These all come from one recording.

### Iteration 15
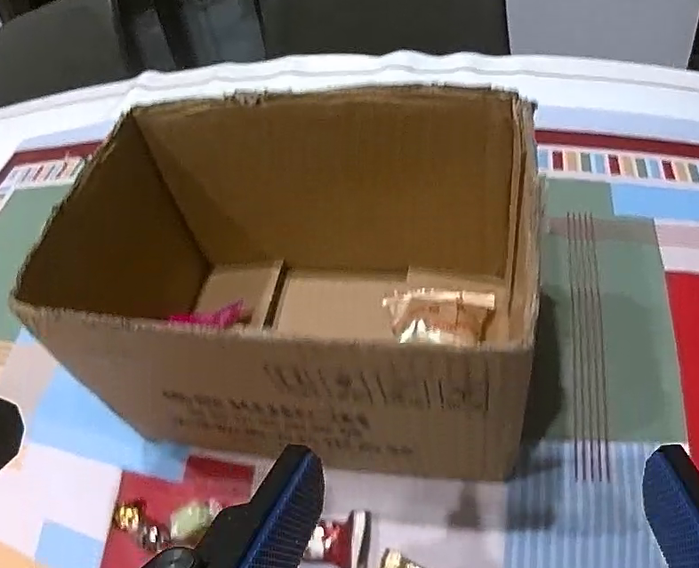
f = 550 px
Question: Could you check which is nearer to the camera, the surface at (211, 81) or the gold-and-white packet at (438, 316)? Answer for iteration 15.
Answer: gold-and-white packet at (438, 316)

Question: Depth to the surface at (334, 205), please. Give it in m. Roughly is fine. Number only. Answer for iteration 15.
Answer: 0.33


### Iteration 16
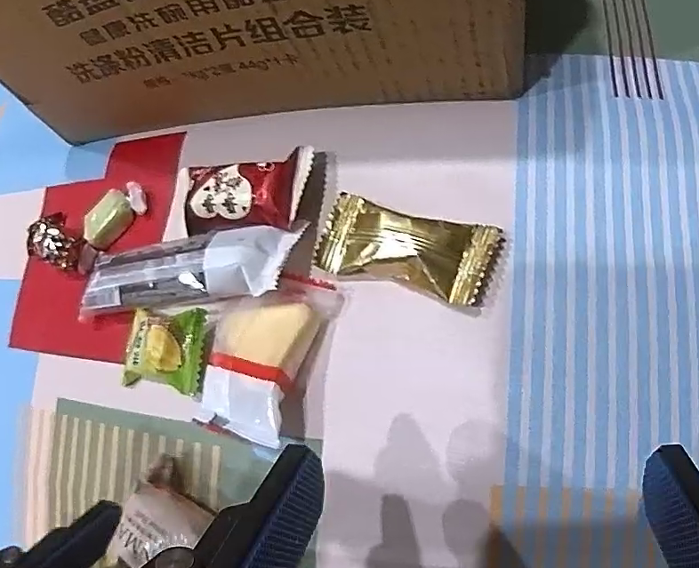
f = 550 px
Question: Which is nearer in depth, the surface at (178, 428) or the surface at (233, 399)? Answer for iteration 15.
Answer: surface at (233, 399)

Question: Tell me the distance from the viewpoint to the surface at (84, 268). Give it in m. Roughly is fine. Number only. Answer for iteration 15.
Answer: 0.28

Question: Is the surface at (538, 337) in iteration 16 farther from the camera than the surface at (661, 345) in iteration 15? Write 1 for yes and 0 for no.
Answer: 0

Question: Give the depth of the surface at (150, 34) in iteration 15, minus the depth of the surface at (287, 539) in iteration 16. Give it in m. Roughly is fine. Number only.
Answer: 1.57

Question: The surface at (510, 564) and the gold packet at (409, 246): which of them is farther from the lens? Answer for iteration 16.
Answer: gold packet at (409, 246)

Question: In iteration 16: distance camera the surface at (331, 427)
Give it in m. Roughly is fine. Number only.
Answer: 0.18

